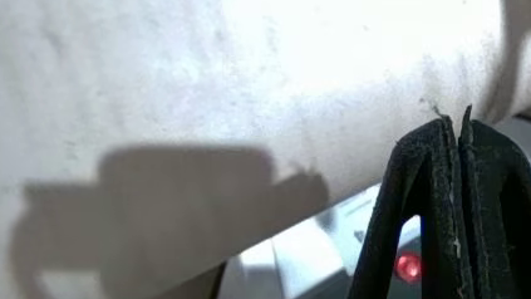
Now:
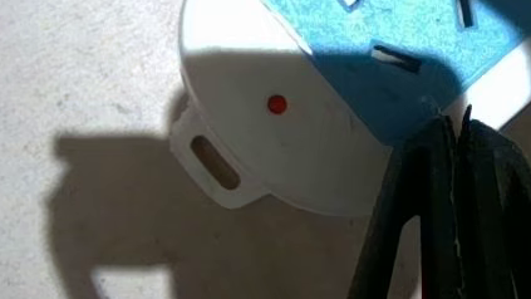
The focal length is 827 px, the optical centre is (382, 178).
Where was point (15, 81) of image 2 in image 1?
out of view
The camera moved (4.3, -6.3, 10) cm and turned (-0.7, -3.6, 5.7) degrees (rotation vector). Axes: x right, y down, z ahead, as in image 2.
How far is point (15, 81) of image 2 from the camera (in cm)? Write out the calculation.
Match in image 1: out of view, so can't triangulate
Depth ≈ 15.7 cm
